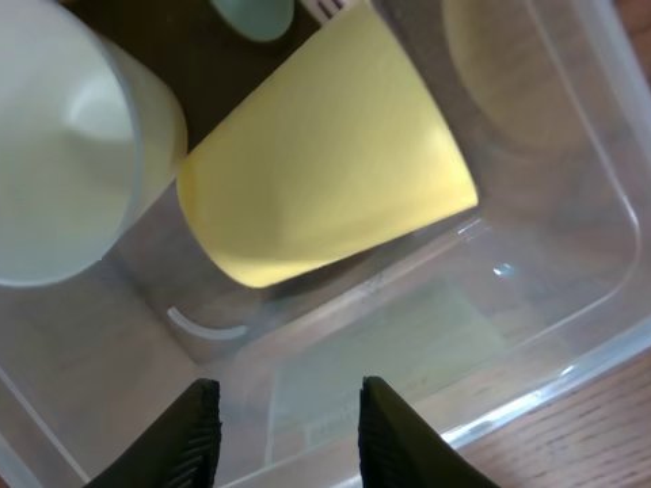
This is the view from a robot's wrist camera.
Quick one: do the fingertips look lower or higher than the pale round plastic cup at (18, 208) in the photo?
Lower

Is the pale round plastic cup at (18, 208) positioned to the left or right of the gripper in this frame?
Left

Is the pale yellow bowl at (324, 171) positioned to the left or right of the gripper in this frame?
Right

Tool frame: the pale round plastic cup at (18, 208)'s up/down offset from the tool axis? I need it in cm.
Up 2.0 centimetres

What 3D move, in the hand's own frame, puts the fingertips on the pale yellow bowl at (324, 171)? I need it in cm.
Right 1.4 centimetres / up 3.5 centimetres / forward 5.3 centimetres

